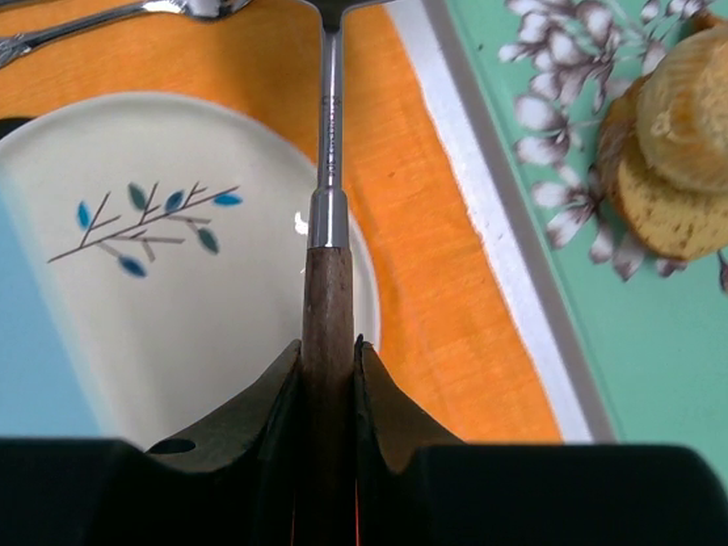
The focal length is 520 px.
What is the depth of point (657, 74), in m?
0.207
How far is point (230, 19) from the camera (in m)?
0.242
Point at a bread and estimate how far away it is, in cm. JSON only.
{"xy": [703, 125], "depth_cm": 19.0}
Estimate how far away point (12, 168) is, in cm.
23.2
